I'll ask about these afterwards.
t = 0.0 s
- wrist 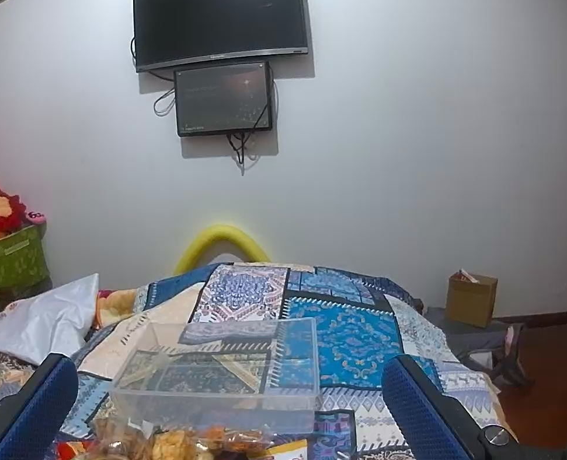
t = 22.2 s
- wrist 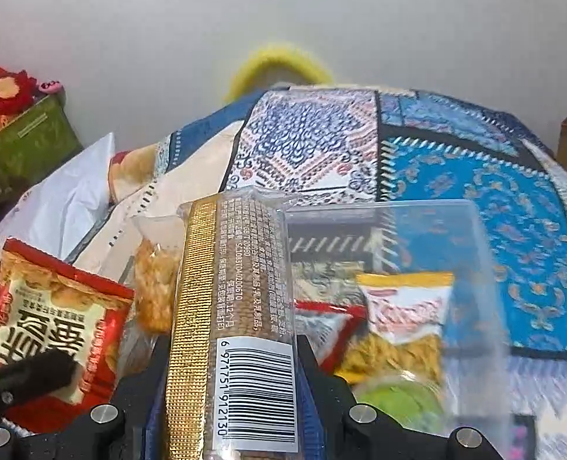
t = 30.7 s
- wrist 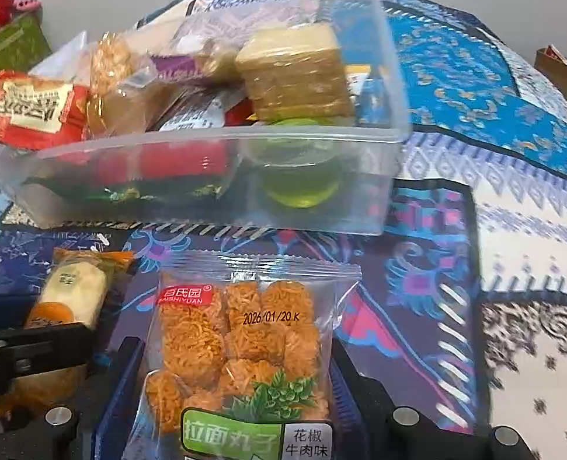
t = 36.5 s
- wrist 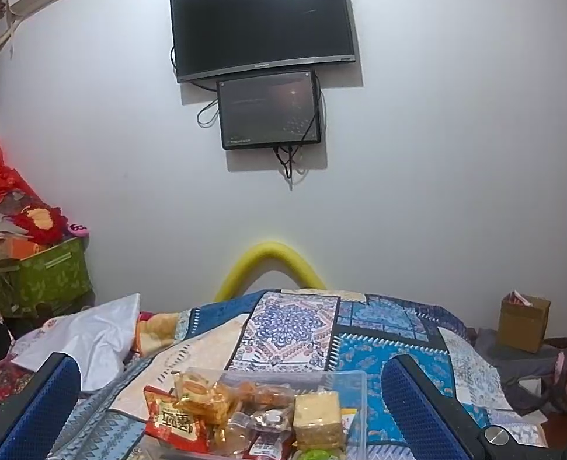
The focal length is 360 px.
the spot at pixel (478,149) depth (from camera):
1.30 meters.
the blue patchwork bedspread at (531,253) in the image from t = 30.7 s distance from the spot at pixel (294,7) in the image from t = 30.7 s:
0.36 meters.
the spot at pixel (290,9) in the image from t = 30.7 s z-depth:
0.37 meters.
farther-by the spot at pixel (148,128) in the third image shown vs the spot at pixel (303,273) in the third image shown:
0.06 meters.
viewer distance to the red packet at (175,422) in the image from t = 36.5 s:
0.36 meters.
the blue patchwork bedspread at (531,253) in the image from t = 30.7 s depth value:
0.17 meters.
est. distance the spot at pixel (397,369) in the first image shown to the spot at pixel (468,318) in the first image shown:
1.42 meters.
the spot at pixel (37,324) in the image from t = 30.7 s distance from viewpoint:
0.14 meters.
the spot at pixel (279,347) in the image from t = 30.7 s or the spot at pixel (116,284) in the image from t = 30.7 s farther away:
The spot at pixel (116,284) in the image from t = 30.7 s.
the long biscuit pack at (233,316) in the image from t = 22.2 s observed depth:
0.10 meters.
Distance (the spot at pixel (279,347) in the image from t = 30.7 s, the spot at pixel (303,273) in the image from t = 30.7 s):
0.04 meters.
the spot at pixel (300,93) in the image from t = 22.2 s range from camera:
0.51 meters.
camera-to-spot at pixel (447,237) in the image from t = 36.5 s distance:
1.40 meters.
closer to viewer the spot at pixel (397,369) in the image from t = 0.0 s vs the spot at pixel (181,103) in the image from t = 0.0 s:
The spot at pixel (397,369) in the image from t = 0.0 s.
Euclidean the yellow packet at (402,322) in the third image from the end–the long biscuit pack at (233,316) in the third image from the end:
0.15 meters.
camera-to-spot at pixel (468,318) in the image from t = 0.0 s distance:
1.30 meters.
